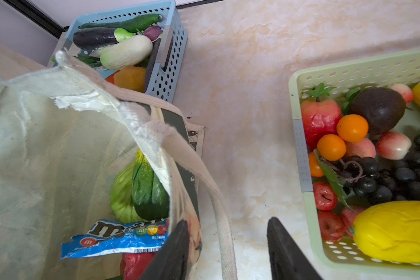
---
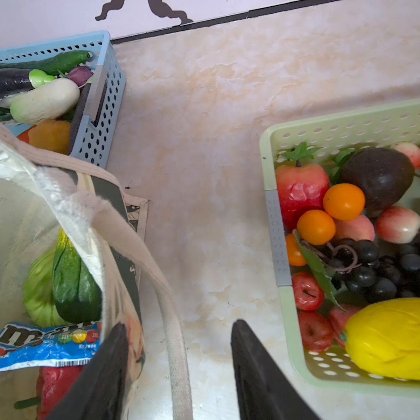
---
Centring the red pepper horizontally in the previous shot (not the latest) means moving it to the right.
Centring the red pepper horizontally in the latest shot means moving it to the right.
